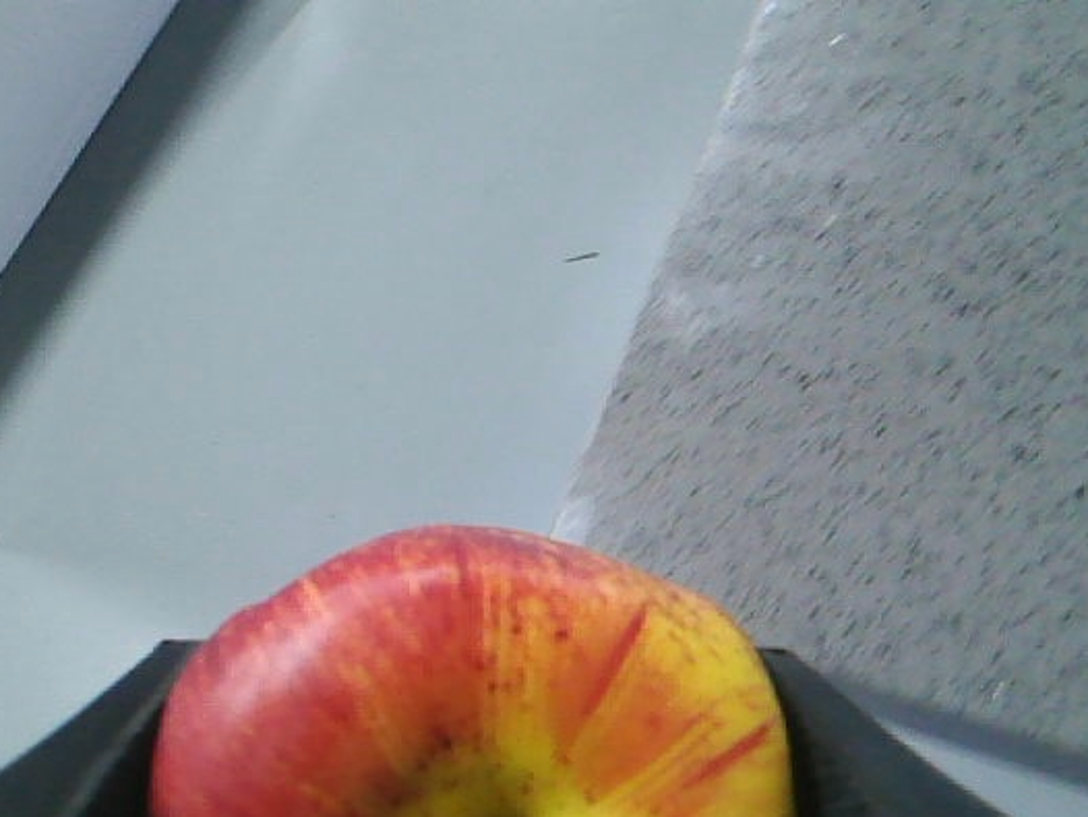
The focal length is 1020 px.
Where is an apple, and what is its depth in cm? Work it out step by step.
Pixel: (474, 706)
Endpoints: (154, 759), (789, 759)
Size in the image = 789 - 154 = 635 px
Physical size ≈ 5.7 cm
Depth = focal length · physical size / size in the image = 1020 · 5.7 / 635 = 9.2 cm
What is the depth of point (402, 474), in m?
1.357
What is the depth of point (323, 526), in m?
1.357
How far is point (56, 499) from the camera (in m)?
1.515
